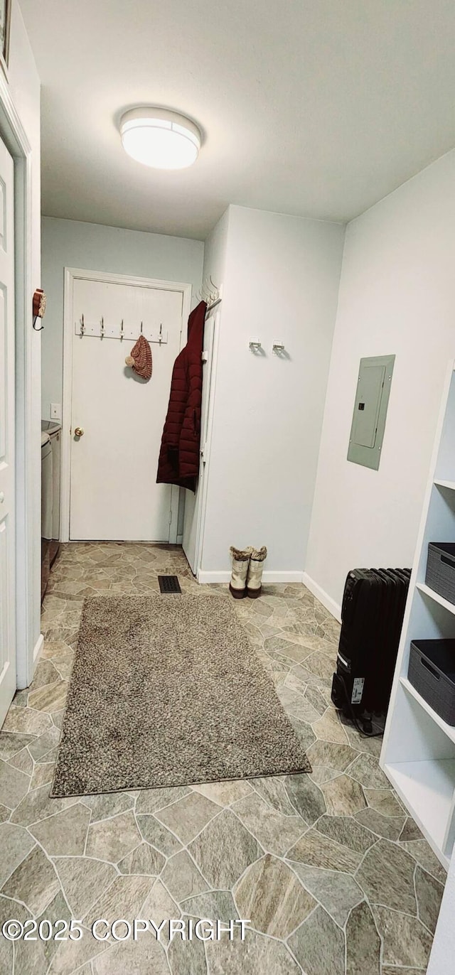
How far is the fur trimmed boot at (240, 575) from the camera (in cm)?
307.4
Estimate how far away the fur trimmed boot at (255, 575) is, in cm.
310.9
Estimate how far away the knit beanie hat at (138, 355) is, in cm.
356.6
